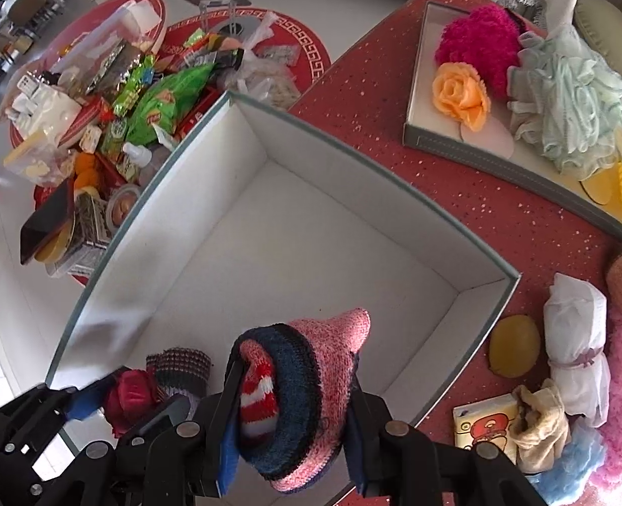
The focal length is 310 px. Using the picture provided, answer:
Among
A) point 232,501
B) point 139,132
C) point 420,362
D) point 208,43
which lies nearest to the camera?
point 420,362

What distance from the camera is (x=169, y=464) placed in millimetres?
54

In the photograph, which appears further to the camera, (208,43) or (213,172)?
(208,43)

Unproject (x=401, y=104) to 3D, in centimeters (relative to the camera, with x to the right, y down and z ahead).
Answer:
(8.8, -14.5, 26.8)

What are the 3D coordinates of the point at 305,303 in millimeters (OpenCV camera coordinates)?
(-4, 40, 241)

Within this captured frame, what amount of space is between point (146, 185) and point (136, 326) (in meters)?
0.295

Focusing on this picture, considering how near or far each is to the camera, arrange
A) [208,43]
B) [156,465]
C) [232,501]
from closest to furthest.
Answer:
[156,465], [232,501], [208,43]

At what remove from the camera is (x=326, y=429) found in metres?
0.079

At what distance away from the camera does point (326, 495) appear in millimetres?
132

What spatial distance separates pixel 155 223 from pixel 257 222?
0.091m

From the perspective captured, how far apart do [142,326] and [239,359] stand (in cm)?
20.7

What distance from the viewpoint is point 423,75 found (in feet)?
0.833

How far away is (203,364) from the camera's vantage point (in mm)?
221

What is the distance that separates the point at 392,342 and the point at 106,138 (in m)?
0.643

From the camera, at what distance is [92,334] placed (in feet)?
0.629

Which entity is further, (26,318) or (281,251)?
(26,318)

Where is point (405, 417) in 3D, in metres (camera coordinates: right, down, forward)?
(0.050, 0.082, 0.137)

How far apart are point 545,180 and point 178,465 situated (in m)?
0.289

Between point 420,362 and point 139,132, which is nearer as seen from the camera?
point 420,362

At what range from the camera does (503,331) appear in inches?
8.02

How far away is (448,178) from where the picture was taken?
0.245 metres

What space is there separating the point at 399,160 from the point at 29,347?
67.69 inches

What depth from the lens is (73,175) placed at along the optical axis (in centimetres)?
52.1
